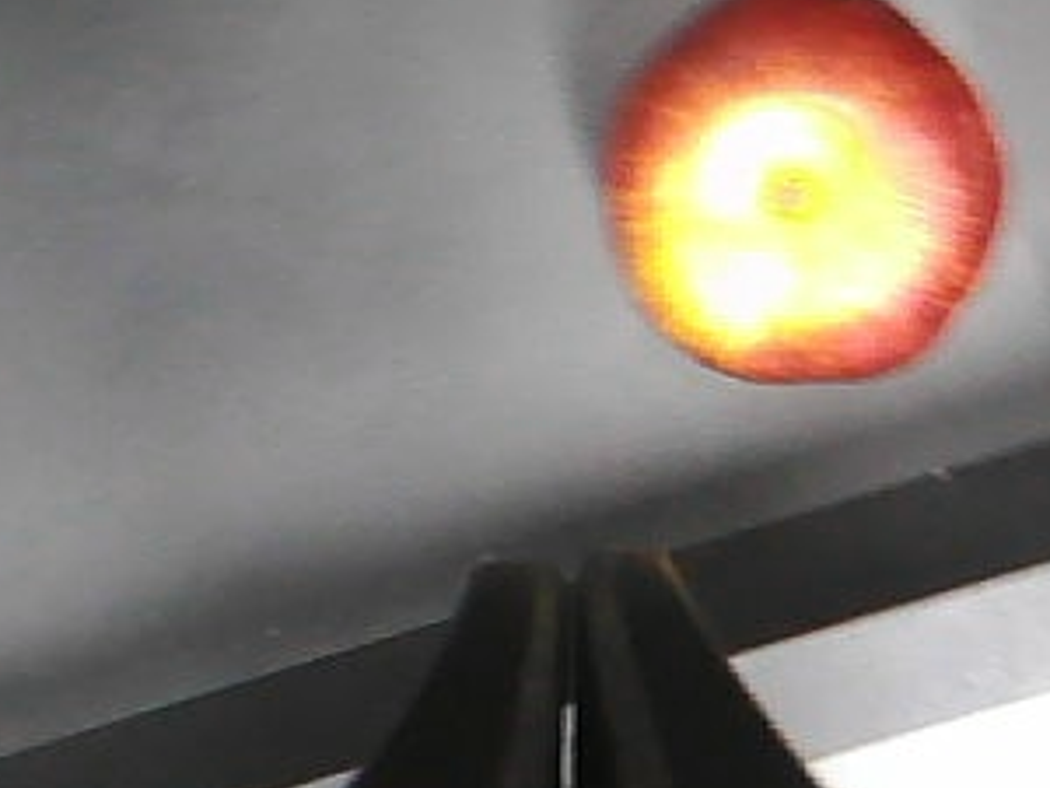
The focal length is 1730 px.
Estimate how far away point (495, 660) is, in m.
0.100
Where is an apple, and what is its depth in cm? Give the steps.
Pixel: (806, 159)
Edges: (660, 49), (942, 332)
Size in pixels = √((942 − 660)² + (332 − 49)²) = 400 px
Physical size ≈ 6.8 cm
Distance from the camera = focal length × physical size / size in pixels = 1730 × 6.8 / 400 = 29.4 cm
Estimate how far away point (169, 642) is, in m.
0.374
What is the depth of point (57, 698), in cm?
37.9
